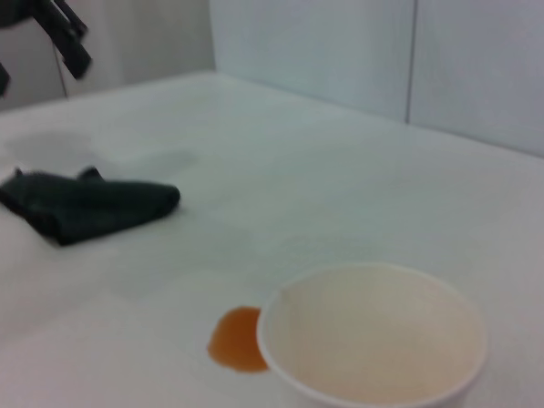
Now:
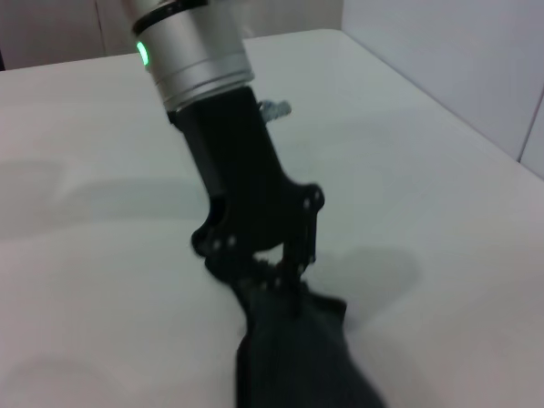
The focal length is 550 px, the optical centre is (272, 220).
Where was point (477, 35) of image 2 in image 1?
[340, 22]
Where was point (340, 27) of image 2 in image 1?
[214, 68]
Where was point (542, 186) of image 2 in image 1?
[435, 134]
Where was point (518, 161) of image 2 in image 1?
[407, 123]
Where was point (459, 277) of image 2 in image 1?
[384, 206]
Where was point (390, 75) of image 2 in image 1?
[272, 89]
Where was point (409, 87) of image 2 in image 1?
[292, 94]
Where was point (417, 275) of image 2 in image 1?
[344, 212]
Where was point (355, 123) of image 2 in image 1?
[250, 123]
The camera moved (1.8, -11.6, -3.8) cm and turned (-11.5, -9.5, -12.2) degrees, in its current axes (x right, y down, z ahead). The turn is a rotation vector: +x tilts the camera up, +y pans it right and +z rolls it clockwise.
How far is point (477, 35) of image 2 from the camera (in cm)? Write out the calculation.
In image 1: (340, 22)
Lens distortion: small
With the camera's turn undone = (340, 22) rotated by (11.5, 9.5, 12.2) degrees = (507, -93)
Parallax in y = -93 - 35 = -128 px
Pixels from centre = -93 - 220 = -313 px
Depth = (focal length * move down - pixels from centre * move ahead) / parallax = (550 * (-11.6) - (-313) * (-3.8)) / (-128) = (-6380 - 1189.4) / (-128) = -7569.4 / (-128) = 59.1 cm
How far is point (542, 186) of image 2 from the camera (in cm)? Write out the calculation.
In image 1: (435, 134)
Lens distortion: small
With the camera's turn undone = (435, 134) rotated by (11.5, 9.5, 12.2) degrees = (580, 58)
Parallax in y = 58 - 186 = -128 px
Pixels from centre = 58 - 220 = -162 px
Depth = (focal length * move down - pixels from centre * move ahead) / parallax = (550 * (-11.6) - (-162) * (-3.8)) / (-128) = (-6380 - 615.6) / (-128) = -6995.6 / (-128) = 54.7 cm
